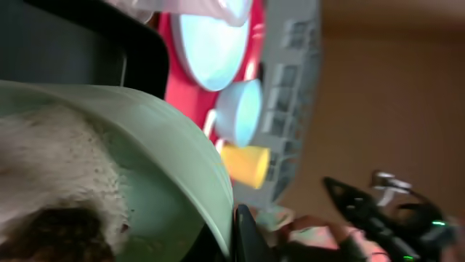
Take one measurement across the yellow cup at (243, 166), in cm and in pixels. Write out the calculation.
Real size ≈ 6.1 cm
Endpoints: (241, 182), (246, 146)
Size in pixels = √((246 − 241)² + (182 − 146)²) = 36 px
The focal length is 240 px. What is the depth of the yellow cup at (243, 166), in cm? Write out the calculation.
Distance = focal length × real size ÷ size in pixels = 240 × 6.1 ÷ 36 = 40.7 cm
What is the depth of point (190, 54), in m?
0.287
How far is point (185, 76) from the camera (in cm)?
28.9
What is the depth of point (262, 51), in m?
0.510
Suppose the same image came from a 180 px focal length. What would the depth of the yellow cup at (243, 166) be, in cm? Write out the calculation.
Distance = focal length × real size ÷ size in pixels = 180 × 6.1 ÷ 36 = 30.5 cm
